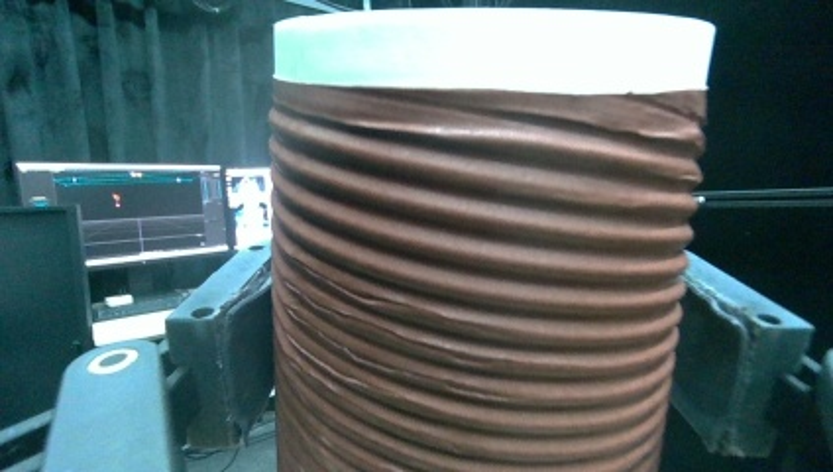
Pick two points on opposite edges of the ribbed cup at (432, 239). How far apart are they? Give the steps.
Real span ≈ 6.0 cm
Edges: (274, 239), (688, 239)
Span in pixels = 688 - 274 = 414 px
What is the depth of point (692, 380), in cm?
7.6
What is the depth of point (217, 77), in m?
1.880
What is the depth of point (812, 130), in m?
0.891
